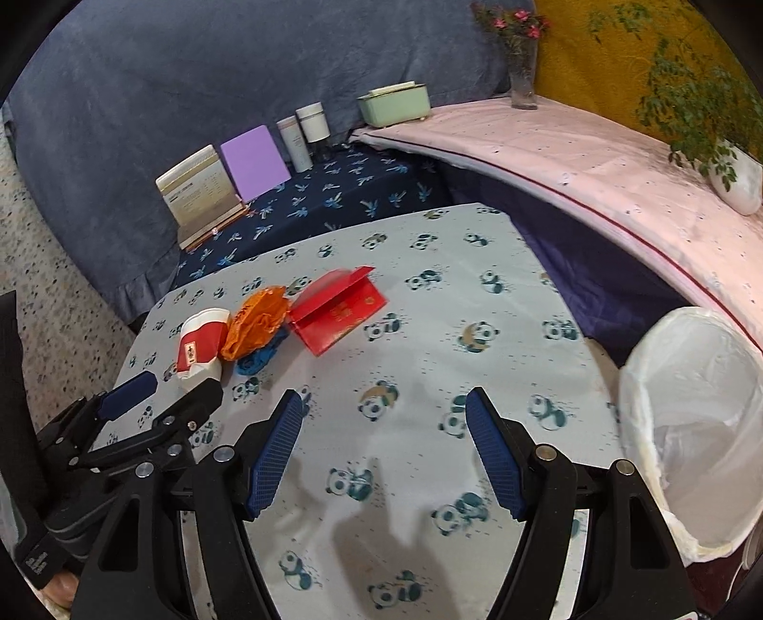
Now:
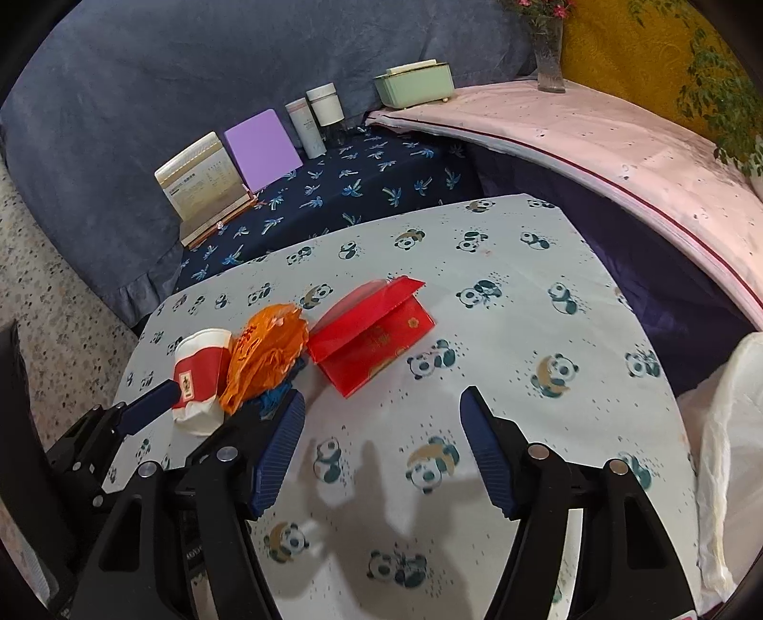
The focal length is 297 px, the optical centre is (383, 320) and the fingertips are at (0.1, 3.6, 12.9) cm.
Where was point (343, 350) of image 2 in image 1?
[316, 320]
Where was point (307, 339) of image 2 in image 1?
[289, 311]
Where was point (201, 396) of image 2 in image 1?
[203, 359]
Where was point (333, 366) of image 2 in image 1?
[308, 333]
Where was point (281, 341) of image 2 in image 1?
[269, 309]
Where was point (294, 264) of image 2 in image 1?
[281, 262]
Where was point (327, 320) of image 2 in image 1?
[303, 297]
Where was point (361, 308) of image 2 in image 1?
[329, 288]
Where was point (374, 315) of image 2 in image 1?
[337, 291]
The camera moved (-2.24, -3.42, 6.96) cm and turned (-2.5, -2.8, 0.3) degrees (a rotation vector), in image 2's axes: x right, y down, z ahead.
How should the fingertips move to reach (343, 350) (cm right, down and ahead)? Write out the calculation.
Match in image 1: (316, 320)
Lens distortion: small
With the camera's turn undone = (316, 320) rotated by (2.5, 2.8, -0.3) degrees = (331, 307)
Shift in y = 307 - 350 = -43 px
Pixels from centre = 307 - 320 = -13 px
Depth = (focal length · move down - pixels from centre · move ahead) / shift = (297 · (-3.42) - (-13) · 6.96) / (-43) = (-1015.74 - (-90.48)) / (-43) = -925.26 / (-43) = 21.5 cm
Right of the camera = (x - centre x) · depth / focal length = (343 - 383) · 21.5 / 297 = -2.9 cm
Down from the camera = (y - centre y) · depth / focal length = (350 - 320) · 21.5 / 297 = 2.2 cm
Offset = (right, down, depth) - fingertips = (-2.9, 2.2, 21.5) - (0.1, 3.6, 12.9) = (-3.0, -1.4, 8.6) cm
If I closed now, would that point be between the fingertips? no
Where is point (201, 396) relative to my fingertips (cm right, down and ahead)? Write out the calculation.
Match in image 1: (203, 359)
Lens distortion: too large to triangulate
Depth by eye ≈ 21.1 cm
Right of the camera ≈ -15.4 cm
Down from the camera ≈ 6.4 cm
Offset = (right, down, depth) - fingertips = (-15.4, 6.4, 21.1) - (0.1, 3.6, 12.9) = (-15.5, 2.8, 8.2) cm
If I closed now, would that point be between the fingertips? no
